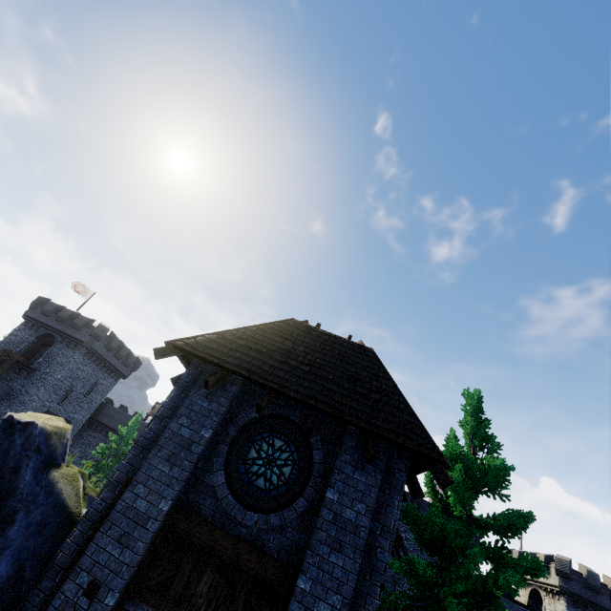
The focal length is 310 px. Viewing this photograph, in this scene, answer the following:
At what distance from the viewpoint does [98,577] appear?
18.1 ft

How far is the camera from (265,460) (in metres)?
7.21

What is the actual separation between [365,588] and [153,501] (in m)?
4.42

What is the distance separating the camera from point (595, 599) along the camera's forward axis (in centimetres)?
3350

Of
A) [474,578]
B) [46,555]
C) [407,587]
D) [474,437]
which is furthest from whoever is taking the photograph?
[407,587]

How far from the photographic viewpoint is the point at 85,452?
43219 mm

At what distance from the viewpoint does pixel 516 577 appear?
6.39 m

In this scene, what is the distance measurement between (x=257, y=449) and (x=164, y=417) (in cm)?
234

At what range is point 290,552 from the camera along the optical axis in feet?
19.8

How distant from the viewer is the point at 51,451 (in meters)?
7.00

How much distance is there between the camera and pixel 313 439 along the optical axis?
721 centimetres

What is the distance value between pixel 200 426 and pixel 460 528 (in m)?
7.06

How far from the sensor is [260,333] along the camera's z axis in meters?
9.44

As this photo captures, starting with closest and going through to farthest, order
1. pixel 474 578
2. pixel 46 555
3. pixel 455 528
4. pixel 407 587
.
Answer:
pixel 46 555 → pixel 474 578 → pixel 455 528 → pixel 407 587

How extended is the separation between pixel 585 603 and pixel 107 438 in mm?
61759

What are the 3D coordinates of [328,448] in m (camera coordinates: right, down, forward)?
(0.55, 3.34, 7.15)

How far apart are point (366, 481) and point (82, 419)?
4765cm

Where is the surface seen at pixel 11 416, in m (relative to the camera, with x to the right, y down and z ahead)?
(-6.83, 2.59, 7.11)

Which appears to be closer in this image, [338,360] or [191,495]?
[191,495]

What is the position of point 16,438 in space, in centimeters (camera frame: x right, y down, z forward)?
(-642, 296, 679)

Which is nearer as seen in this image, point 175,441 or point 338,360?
point 175,441

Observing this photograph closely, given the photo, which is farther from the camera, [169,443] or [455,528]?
[455,528]

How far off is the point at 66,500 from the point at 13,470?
4.09ft
